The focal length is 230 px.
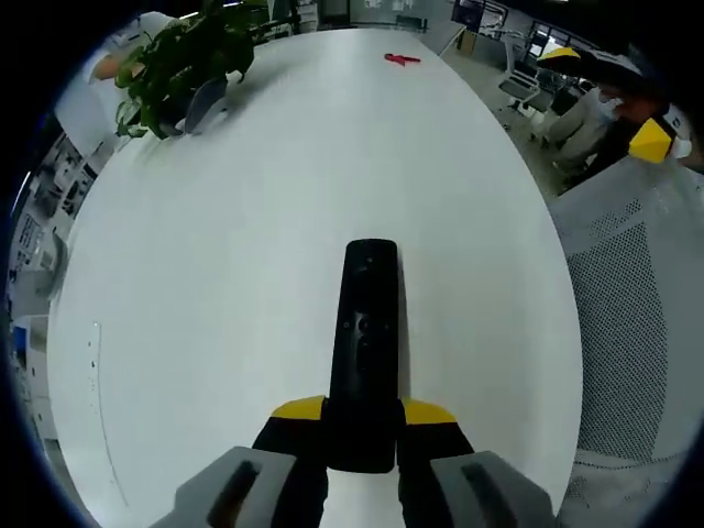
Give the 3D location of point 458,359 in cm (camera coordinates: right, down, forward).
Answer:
(6.7, 5.5, 15.3)

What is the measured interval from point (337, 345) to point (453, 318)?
3.52 inches

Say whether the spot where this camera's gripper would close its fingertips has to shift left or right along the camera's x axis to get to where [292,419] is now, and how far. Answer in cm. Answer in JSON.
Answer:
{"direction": "left", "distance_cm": 2.5}

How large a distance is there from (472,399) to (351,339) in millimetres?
103

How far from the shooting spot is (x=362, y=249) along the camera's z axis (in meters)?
0.149

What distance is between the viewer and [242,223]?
0.191 m

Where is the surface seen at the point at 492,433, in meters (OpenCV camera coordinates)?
(0.097, 0.115, 0.131)

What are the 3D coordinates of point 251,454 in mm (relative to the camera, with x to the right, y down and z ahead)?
(-35, 53, 51)

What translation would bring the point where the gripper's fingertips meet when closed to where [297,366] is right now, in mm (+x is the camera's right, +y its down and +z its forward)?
(-45, 8, 26)

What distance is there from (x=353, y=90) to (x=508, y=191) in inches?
11.41

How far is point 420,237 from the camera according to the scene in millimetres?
186

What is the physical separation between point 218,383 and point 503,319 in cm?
23.2

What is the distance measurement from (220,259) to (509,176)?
324 millimetres

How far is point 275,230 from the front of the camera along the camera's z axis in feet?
0.616

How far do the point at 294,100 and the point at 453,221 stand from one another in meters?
0.319

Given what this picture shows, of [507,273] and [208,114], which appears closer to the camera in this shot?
[507,273]

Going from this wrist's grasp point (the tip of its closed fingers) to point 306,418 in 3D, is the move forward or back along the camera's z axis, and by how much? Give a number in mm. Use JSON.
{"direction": "back", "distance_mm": 48}

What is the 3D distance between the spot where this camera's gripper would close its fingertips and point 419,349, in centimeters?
5.2

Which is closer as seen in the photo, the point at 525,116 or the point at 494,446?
the point at 494,446

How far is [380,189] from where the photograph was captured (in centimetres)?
20.3

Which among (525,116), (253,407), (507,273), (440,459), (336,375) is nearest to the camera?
(440,459)

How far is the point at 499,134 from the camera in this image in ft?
0.826

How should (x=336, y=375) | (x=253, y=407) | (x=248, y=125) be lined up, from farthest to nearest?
(x=248, y=125)
(x=253, y=407)
(x=336, y=375)

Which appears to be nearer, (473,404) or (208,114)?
(473,404)

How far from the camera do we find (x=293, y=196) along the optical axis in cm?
20.1

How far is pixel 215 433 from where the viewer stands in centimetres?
12.8

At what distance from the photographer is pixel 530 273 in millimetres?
175
